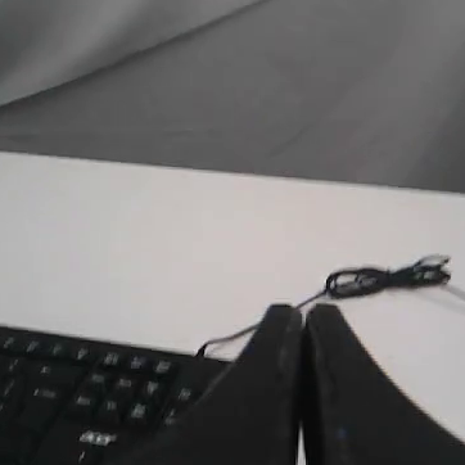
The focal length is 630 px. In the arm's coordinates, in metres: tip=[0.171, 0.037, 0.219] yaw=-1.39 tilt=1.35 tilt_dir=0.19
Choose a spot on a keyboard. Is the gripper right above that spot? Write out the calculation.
Keyboard: pixel (0, 411)
Where the gripper would land: below the picture
Offset right in the picture: about -0.193 m
Offset up in the picture: about 0.194 m
Picture right, in the arm's axes = (cos(yaw), sin(yaw)) = (cos(-1.39), sin(-1.39)) = (0.180, -0.984)
Picture up, in the arm's axes = (-sin(yaw), cos(yaw)) = (0.984, 0.180)
Move = offset right * picture right + offset up * picture up = -0.193 * (0.180, -0.984) + 0.194 * (0.984, 0.180) = (0.156, 0.225) m
New position = tip + move = (0.171, 0.037) + (0.156, 0.225) = (0.327, 0.262) m
Distance to move = sqrt(0.156^2 + 0.225^2) = 0.274 m
Lined up (within 0.02 m)? 0.274 >= 0.02, so no
